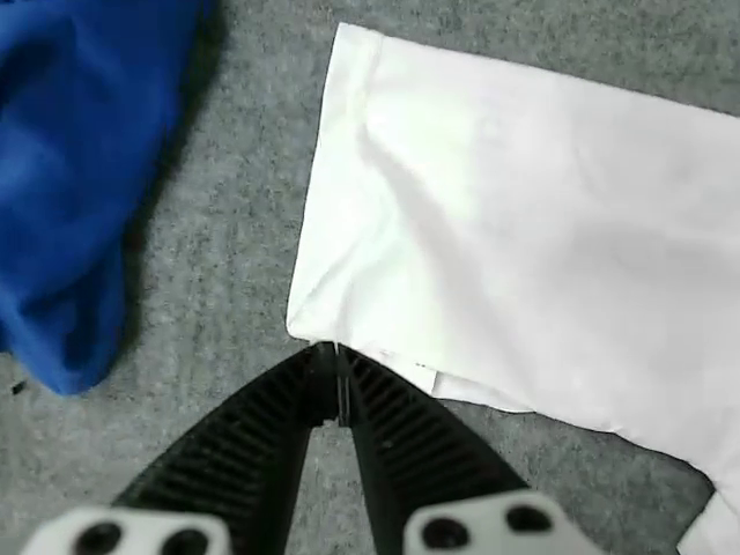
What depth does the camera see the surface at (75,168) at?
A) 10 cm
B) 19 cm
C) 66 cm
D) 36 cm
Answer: B) 19 cm
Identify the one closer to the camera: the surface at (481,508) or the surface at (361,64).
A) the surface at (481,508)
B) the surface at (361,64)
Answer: A) the surface at (481,508)
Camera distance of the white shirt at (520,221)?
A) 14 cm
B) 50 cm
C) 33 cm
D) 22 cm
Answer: D) 22 cm
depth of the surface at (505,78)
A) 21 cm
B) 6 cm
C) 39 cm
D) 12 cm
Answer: A) 21 cm
